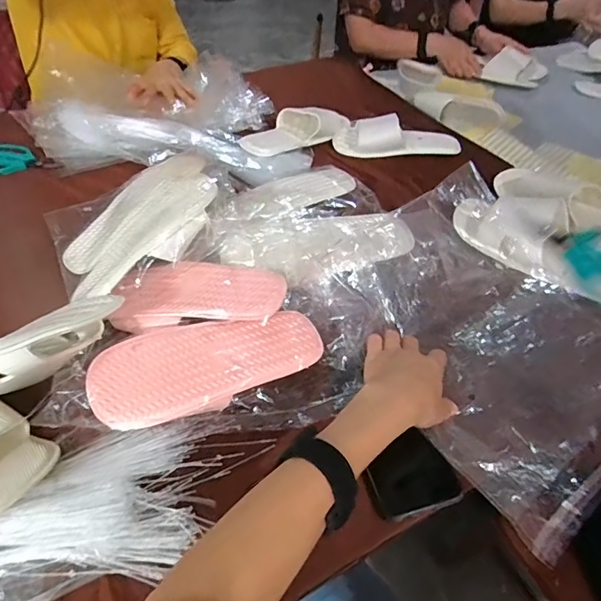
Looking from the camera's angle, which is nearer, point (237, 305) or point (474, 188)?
point (237, 305)

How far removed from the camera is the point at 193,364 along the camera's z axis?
452mm

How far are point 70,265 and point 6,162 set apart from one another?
335 mm

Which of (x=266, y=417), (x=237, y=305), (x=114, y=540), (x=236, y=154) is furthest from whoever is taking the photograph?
(x=236, y=154)

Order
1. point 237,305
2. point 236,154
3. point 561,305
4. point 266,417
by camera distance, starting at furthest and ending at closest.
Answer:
point 236,154 > point 561,305 > point 237,305 > point 266,417

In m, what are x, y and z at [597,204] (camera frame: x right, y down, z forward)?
(0.457, -0.147, 0.694)

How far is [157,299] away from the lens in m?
0.512

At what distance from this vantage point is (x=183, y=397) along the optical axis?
431 mm

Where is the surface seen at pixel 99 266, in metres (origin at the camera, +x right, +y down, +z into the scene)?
(-0.244, -0.041, 0.547)

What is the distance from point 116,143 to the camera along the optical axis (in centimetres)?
76.8

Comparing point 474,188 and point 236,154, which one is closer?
point 474,188

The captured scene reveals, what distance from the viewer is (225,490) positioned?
411 mm

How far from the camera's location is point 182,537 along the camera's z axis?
375 mm

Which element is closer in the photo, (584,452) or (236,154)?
(584,452)

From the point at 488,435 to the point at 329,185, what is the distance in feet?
1.283

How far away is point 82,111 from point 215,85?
299 mm

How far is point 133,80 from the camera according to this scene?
3.143ft

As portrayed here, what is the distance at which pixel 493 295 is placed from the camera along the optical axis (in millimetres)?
573

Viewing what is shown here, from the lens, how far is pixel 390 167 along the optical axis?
0.804m

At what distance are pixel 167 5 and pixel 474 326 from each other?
44.64 inches

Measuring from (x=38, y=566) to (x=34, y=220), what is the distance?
497 millimetres

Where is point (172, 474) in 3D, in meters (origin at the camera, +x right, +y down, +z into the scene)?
(-0.116, 0.158, 0.412)

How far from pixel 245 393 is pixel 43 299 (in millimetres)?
316
